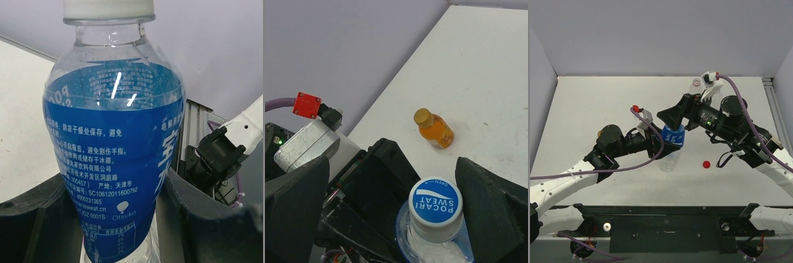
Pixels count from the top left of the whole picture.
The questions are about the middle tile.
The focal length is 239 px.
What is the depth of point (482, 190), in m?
0.105
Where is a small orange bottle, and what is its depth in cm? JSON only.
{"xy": [435, 132], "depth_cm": 54.6}
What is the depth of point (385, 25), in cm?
76.7
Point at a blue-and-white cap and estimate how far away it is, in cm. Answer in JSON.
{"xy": [435, 204], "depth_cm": 12.6}
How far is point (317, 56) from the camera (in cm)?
68.0
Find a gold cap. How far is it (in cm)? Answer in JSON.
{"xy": [422, 116], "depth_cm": 53.2}
